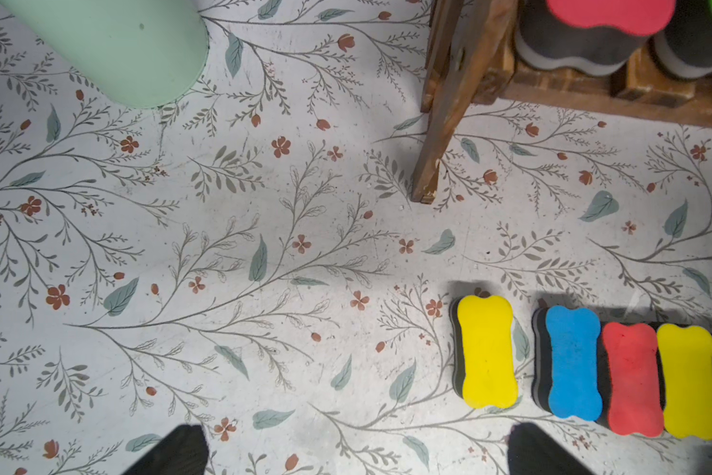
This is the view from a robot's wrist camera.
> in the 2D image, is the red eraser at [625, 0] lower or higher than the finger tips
higher
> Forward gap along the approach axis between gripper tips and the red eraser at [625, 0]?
5 cm
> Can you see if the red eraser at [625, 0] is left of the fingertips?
nope
